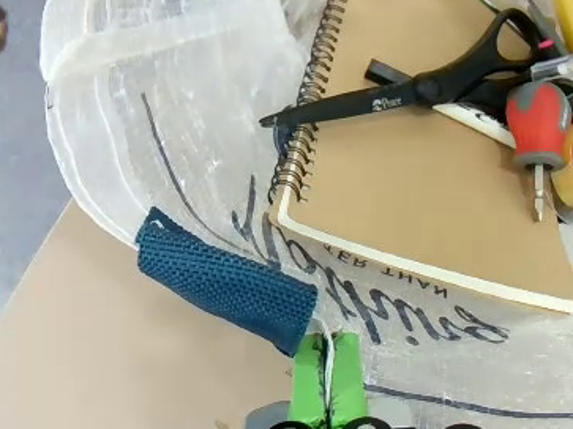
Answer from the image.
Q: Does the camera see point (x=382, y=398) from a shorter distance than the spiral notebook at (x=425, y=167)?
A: yep
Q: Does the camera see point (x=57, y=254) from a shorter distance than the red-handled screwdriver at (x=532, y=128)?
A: nope
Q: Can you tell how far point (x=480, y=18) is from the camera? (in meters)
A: about 0.319 meters
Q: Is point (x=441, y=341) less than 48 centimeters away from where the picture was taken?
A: yep
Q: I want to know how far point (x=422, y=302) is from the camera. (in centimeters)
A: about 23.2 centimeters
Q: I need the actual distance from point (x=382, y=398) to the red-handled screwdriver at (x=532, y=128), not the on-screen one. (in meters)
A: about 0.168 meters
